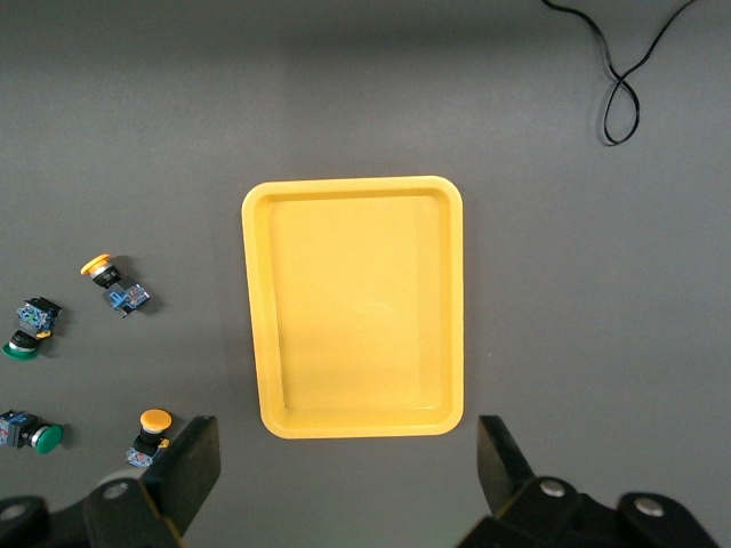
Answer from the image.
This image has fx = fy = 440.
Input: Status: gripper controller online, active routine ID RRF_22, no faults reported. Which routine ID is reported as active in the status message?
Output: The active routine ID is RRF_22.
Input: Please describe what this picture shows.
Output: The picture shows a yellow tray on a grey surface, with four small components with orange or green caps to its left, a black cable at the upper right, and dark gripper fingers at the bottom.
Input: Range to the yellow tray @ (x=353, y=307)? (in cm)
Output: About 57.9 cm
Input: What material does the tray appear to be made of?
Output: The tray appears to be made of plastic.
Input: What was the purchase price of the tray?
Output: The price of the tray cannot be determined from the photo.
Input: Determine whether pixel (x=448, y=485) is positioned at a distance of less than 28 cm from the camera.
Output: No
